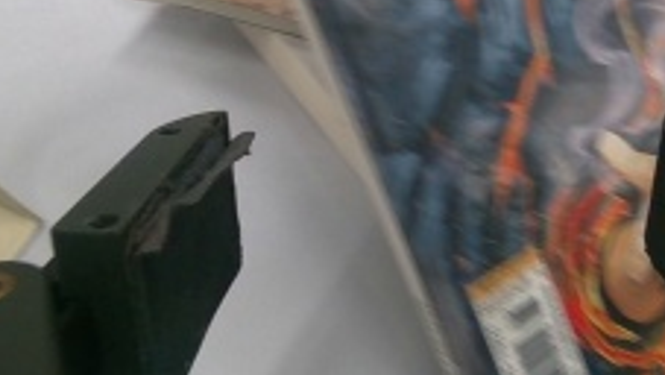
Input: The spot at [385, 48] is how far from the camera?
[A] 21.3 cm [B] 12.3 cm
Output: B
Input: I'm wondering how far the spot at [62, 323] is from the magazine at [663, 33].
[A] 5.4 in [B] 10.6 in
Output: A
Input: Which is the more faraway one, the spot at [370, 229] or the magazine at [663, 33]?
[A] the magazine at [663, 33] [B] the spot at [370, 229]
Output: B
